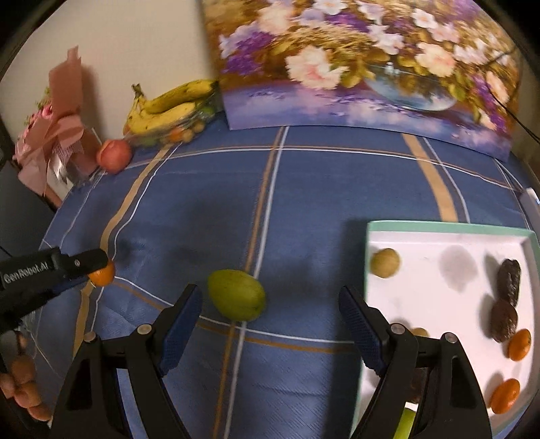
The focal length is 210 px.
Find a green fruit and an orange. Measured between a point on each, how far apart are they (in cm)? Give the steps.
Green fruit: at (236, 294), depth ≈ 14.0 cm
Orange: at (102, 274), depth ≈ 14.1 cm
Offset in the image plane ≈ 13.0 cm
Depth offset = 14.1 − 14.0 = 0.1 cm
Distance = √(offset in the image plane² + depth offset²) = √(13.0² + 0.1²) = 13.0 cm
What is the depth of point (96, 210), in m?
0.29
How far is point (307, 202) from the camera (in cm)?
20.8
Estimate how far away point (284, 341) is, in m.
0.14
